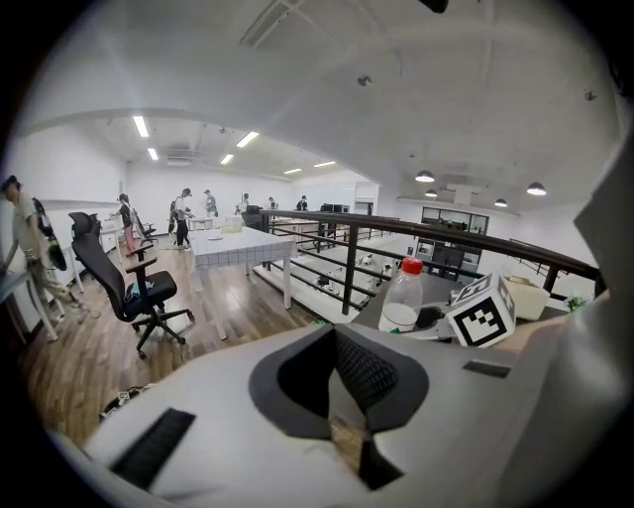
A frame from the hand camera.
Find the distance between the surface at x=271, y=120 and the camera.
150.8 cm.
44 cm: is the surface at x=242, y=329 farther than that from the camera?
Yes.
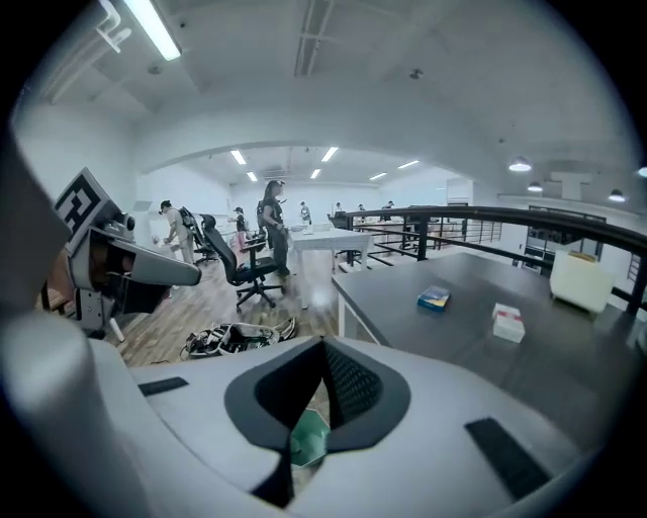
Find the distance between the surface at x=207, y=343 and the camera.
87.3 cm.
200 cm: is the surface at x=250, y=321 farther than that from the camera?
No.
